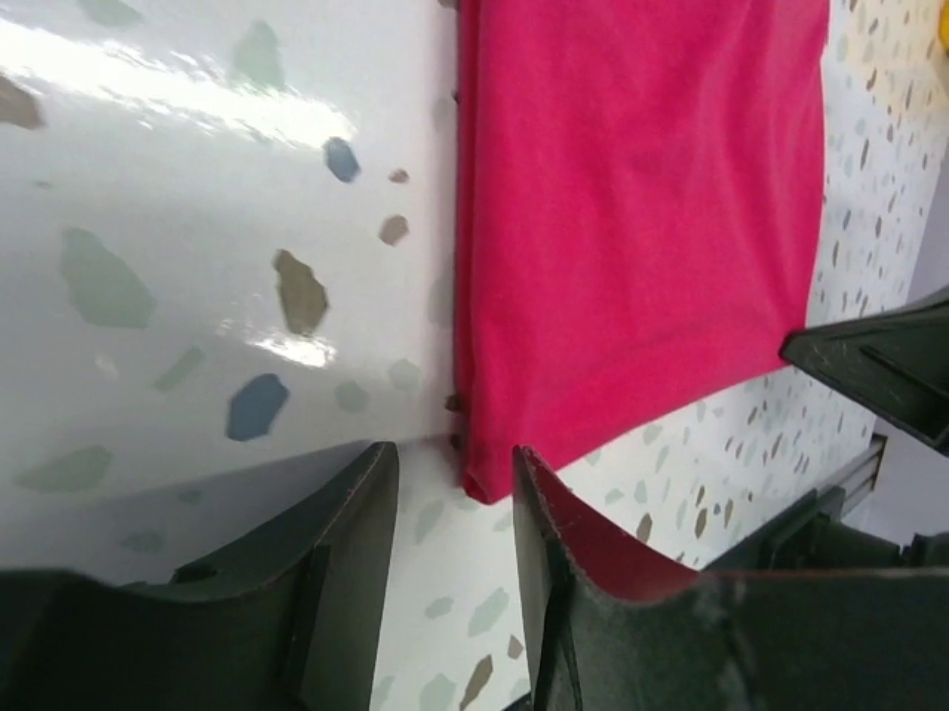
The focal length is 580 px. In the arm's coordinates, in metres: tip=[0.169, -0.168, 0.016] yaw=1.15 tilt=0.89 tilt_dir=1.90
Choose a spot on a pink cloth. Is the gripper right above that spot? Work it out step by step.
Pink cloth: at (641, 181)
Going straight down, the gripper lands at: (416, 437)
Gap right in the picture: about 0.081 m
Gap up in the picture: about 0.068 m
Picture right, in the arm's axes = (cos(yaw), sin(yaw)) = (cos(1.15), sin(1.15)) = (0.408, 0.913)
Picture up, in the arm's axes = (-sin(yaw), cos(yaw)) = (-0.913, 0.408)
Move = gap right * picture right + gap up * picture up = 0.081 * (0.408, 0.913) + 0.068 * (-0.913, 0.408) = (-0.029, 0.102) m
Target = tip + move = (0.169, -0.168) + (-0.029, 0.102) = (0.140, -0.066) m
Length of the move = sqrt((-0.029)^2 + 0.102^2) = 0.106 m
Lined up (within 0.02 m)? 0.106 >= 0.02, so no
